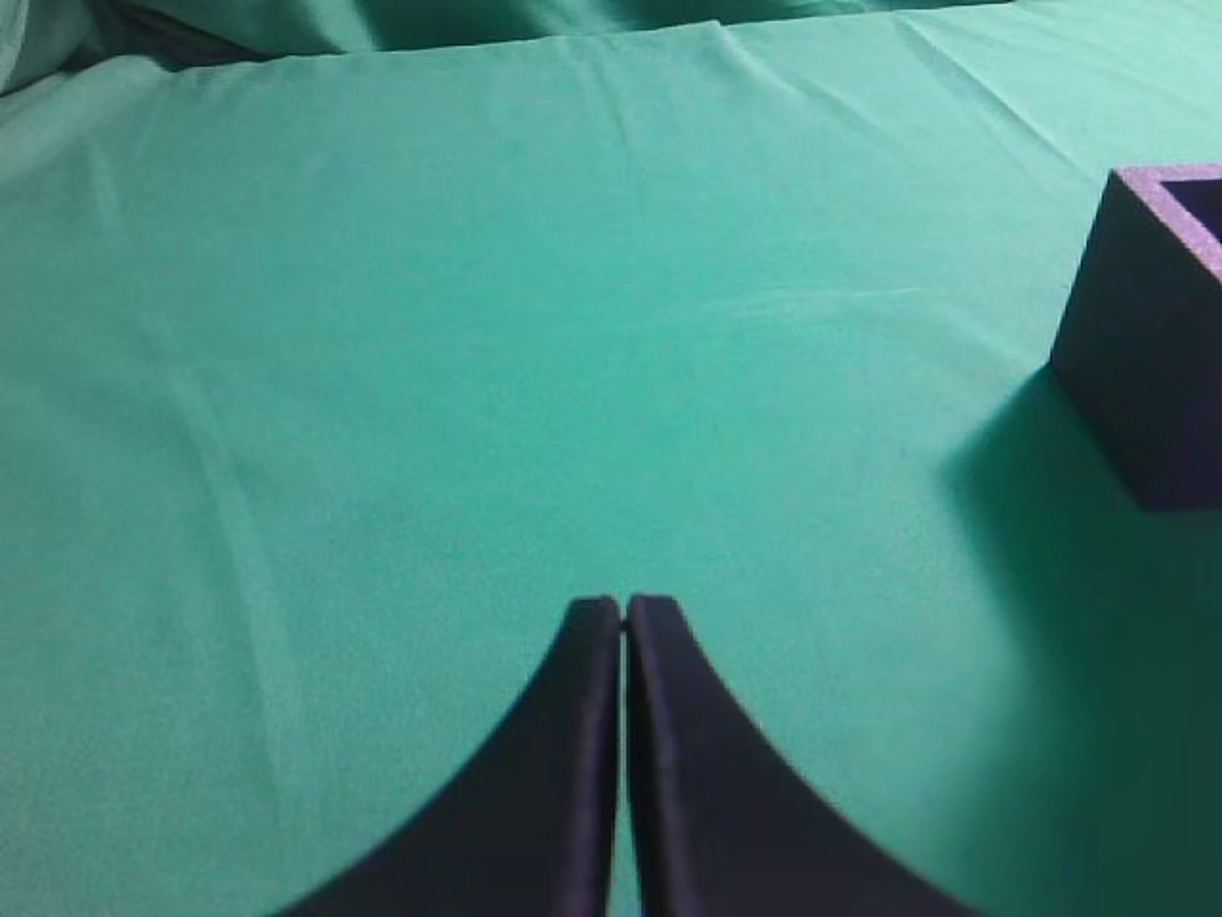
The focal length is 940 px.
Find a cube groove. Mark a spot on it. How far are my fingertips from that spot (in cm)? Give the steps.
Where the fingertips would meet: at (628, 674), depth ≈ 12.0 cm
Cube groove: at (1146, 365), depth ≈ 28.8 cm
Ahead = object depth - fingertip depth = 28.8 - 12.0 = 16.8 cm
Right of the fingertips ≈ 16.1 cm
Down from the fingertips ≈ -5.0 cm
Straight-line distance = √(ahead² + right² + down²) = √(16.8² + 16.1² + (-5.0)²) = 23.8 cm
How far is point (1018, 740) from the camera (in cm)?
23.9
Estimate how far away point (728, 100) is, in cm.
54.3
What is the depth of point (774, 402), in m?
0.344
